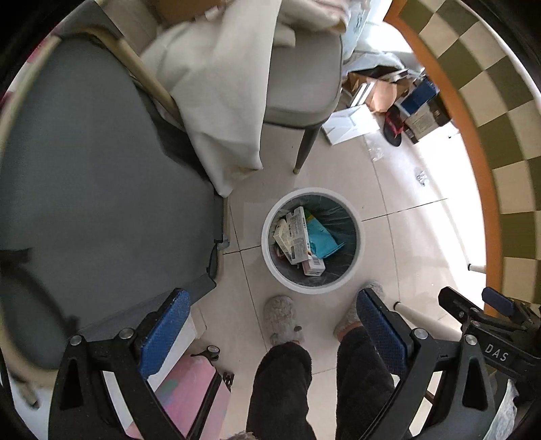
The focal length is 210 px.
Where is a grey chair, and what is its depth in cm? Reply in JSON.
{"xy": [301, 85], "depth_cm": 31.0}
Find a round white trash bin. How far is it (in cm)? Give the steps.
Pixel: (359, 252)
Edges: (312, 188), (312, 294)
Span in pixels = 294 - 188 = 106 px
Real span ~ 24.9 cm
Depth = focal length * real span / span in pixels = 210 * 24.9 / 106 = 49.3 cm
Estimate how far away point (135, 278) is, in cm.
25.7
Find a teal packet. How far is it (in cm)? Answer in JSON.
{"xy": [321, 237], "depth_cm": 55.7}
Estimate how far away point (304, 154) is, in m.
0.553
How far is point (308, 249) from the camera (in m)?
0.524
